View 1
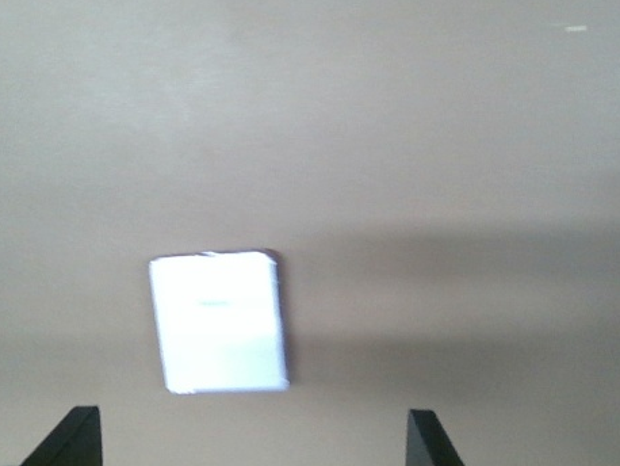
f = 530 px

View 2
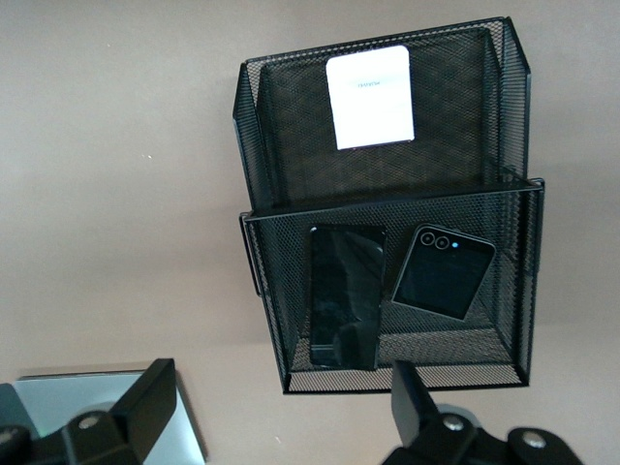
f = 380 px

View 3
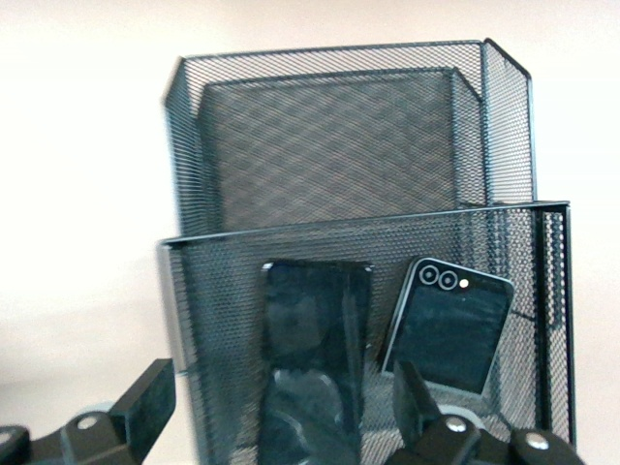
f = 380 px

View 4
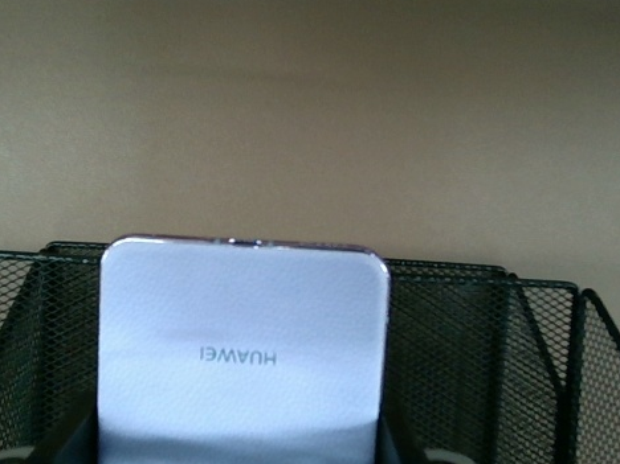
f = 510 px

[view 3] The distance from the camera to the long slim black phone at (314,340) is twenty-four centimetres.
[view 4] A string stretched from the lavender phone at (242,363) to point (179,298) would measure two centimetres.
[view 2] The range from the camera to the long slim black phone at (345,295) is thirty-seven centimetres.
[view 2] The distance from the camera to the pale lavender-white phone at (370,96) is thirty-four centimetres.
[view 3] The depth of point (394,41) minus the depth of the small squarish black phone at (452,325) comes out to twelve centimetres.
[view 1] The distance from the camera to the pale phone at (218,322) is thirty-three centimetres.
